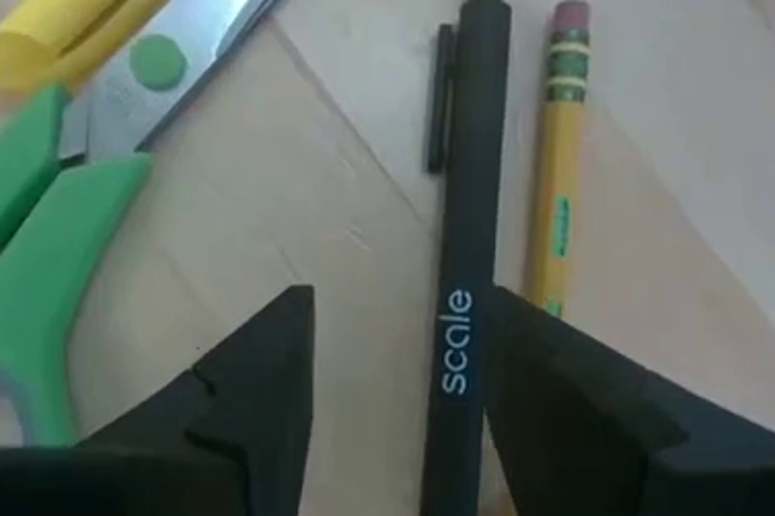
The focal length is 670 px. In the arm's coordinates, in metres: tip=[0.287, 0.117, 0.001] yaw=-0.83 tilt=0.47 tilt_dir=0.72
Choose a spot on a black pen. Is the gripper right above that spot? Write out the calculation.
Black pen: pixel (461, 268)
Going straight down, the gripper lands at: (386, 306)
Error right in the image ≈ 0.013 m
Error up in the image ≈ 0.007 m
Image right, in the arm's axes = (cos(yaw), sin(yaw)) = (cos(-0.83), sin(-0.83)) = (0.675, -0.738)
Image up, in the arm's axes = (-sin(yaw), cos(yaw)) = (0.738, 0.675)
Move = error right · image right + error up · image up = 0.013 · (0.675, -0.738) + 0.007 · (0.738, 0.675) = (0.014, -0.005) m
Target = tip + move = (0.287, 0.117) + (0.014, -0.005) = (0.301, 0.112) m
Length of the move = √(0.014² + (-0.005)²) = 0.015 m
Lined up (within 0.02 m)? 0.015 < 0.02, so yes
